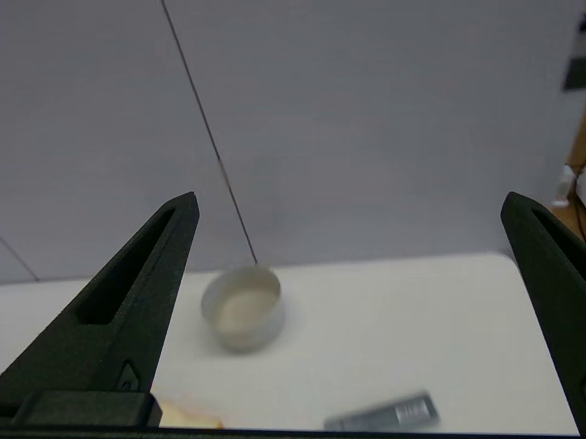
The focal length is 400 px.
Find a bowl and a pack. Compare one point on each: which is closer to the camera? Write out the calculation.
Bowl: at (243, 308), depth ≈ 58.1 cm
Pack: at (386, 414), depth ≈ 43.6 cm
Depths: 43.6 < 58.1
Answer: pack
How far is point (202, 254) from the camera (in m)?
0.629
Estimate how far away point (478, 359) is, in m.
0.488
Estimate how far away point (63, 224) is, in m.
0.590
